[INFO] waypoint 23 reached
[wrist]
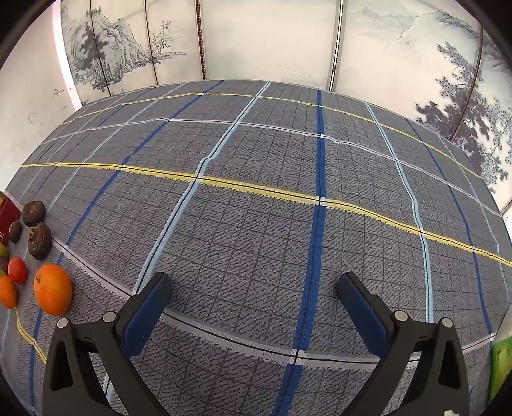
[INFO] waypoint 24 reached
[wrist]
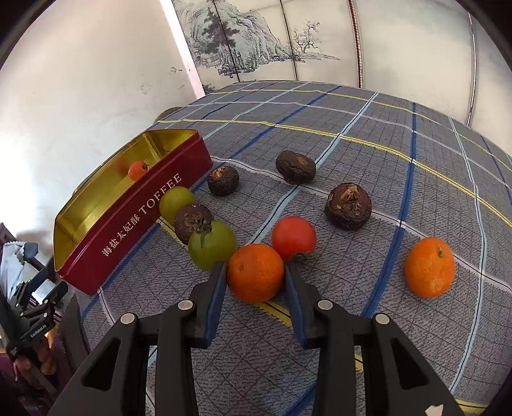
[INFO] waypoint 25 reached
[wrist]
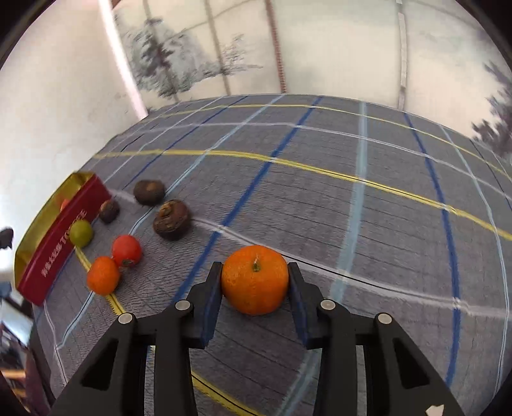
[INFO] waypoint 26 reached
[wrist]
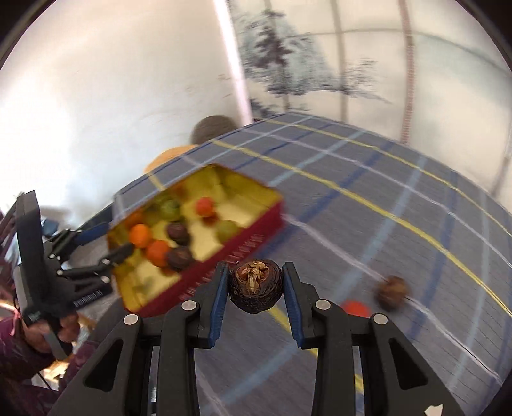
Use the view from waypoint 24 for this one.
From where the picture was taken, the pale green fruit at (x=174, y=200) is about 6.6 inches away.
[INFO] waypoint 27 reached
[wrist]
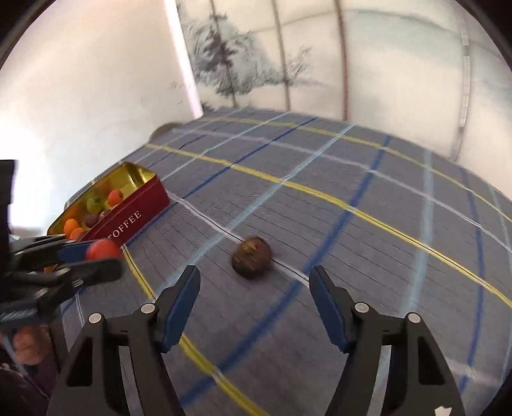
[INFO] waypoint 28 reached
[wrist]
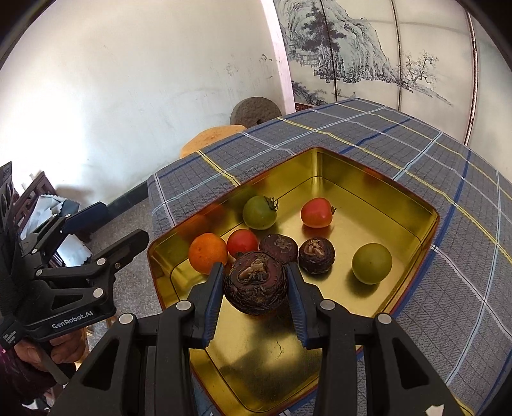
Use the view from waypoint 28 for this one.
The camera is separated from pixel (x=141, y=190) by 58.5 inches.
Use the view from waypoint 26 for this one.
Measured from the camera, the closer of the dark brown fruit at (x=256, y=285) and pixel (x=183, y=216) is the dark brown fruit at (x=256, y=285).
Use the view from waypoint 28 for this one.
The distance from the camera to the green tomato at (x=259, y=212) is 7.8 inches.
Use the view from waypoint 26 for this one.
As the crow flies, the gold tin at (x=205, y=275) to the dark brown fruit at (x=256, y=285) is 4.6 inches.
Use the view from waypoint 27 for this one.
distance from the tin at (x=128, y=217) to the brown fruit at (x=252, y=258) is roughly 7.2 inches
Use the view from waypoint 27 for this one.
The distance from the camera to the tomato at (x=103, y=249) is 4.5 inches.
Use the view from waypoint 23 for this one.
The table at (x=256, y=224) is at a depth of 5.4 inches.
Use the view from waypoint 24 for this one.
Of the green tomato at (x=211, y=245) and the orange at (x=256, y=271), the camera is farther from the green tomato.
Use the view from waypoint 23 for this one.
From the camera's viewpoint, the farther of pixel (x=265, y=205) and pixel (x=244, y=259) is pixel (x=265, y=205).
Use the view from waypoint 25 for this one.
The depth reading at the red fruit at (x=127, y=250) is 5.7 inches.
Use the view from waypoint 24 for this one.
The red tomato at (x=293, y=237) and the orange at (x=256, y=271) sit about 1.3 inches from each other.
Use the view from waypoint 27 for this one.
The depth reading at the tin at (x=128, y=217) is 9.0 inches.
